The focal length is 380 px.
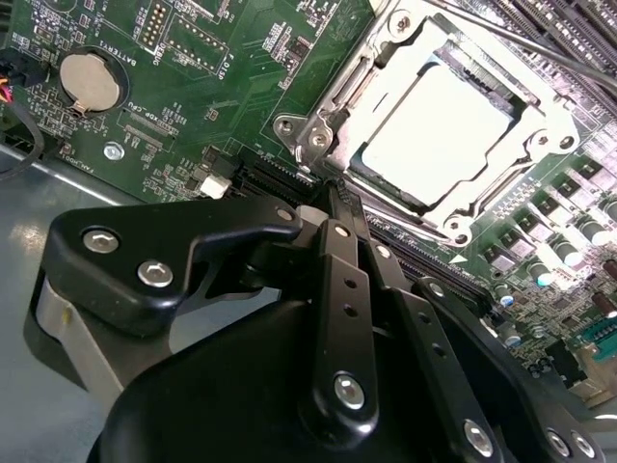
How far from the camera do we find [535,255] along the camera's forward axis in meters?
0.18

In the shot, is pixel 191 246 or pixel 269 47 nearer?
pixel 191 246

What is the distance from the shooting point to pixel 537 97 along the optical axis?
13.8 centimetres

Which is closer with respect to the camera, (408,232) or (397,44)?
(397,44)

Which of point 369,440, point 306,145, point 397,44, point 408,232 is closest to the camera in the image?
point 369,440

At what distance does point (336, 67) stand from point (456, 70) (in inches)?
1.62

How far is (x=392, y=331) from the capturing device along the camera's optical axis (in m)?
0.10

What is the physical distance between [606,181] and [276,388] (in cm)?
15.8

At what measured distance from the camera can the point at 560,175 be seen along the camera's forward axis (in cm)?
15.7

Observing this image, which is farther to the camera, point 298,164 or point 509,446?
point 298,164

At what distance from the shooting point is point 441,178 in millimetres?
151

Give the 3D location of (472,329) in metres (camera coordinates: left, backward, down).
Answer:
(-0.046, -0.106, 0.028)

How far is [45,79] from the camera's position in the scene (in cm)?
13.8

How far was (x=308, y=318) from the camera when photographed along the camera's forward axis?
3.39 inches

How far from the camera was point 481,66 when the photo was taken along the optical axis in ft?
0.43

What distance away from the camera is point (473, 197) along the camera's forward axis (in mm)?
158

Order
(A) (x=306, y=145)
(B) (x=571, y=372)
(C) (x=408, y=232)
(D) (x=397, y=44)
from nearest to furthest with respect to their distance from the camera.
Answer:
(D) (x=397, y=44)
(A) (x=306, y=145)
(C) (x=408, y=232)
(B) (x=571, y=372)

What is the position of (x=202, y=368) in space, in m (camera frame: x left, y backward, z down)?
(0.018, -0.065, 0.024)

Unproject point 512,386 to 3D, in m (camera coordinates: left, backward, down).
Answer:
(-0.049, -0.090, 0.038)

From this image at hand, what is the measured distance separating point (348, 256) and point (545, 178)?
104mm

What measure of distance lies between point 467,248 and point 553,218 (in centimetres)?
3.7
